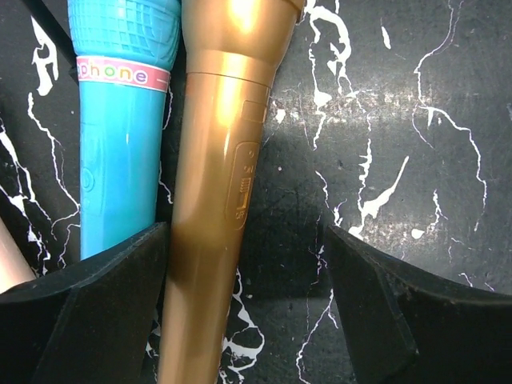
How much more forward travel do the fingers need to be level with the gold-bronze microphone @ (219, 161)? -> 6mm
Does the end effector have to travel left to line up with the light blue microphone @ (120, 143)? Reply YES or NO. -> YES
The light blue microphone @ (120, 143) — how far ahead of the fingertips along the approach axis? -> 15mm
